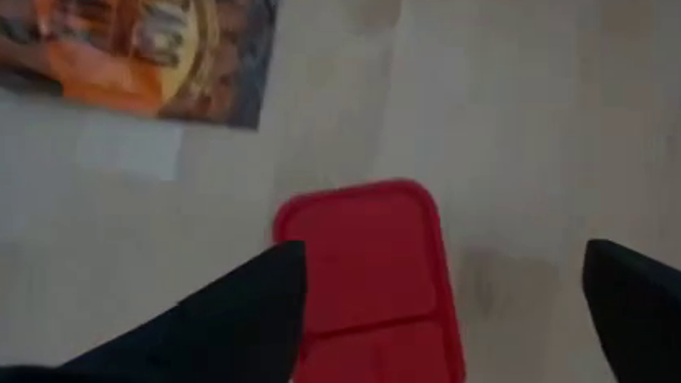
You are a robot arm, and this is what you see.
Prompt: Depth estimate for point (61,123), please. Reply in plain English.
Response: From the look of it, point (61,123) is 0.245 metres from the camera.

Prompt: In this image, which is closer: point (650,303) or point (184,92)? Reply in plain English.
Response: Point (650,303) and point (184,92) differ in depth, and the closer of them is point (650,303).

Prompt: What distance is there between point (151,184) and point (650,303)? Reply in plain English.
Response: The 3D distance between point (151,184) and point (650,303) comes to 0.208 metres.

Prompt: Please report the distance between the lens and point (529,354). Reply in plain English.
Response: Point (529,354) appears at a camera distance of 0.224 metres.

Prompt: Is the distance from the camera to point (537,236) greater than the distance to point (279,265)? (yes/no)
Response: yes

Prompt: how far away is point (151,184) from the camera in this shot
Reply in plain English.
Response: In camera coordinates, point (151,184) has a depth of 0.240 metres.

